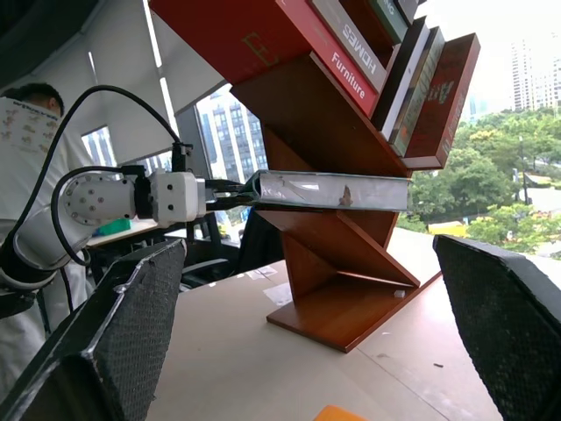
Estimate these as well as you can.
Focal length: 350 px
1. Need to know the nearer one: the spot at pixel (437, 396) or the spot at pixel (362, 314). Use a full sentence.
Comparing the spot at pixel (437, 396) and the spot at pixel (362, 314), the smaller distance from the camera belongs to the spot at pixel (437, 396).
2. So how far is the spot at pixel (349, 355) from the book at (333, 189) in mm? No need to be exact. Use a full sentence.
A straight line from the spot at pixel (349, 355) to the book at (333, 189) would be 182 mm long.
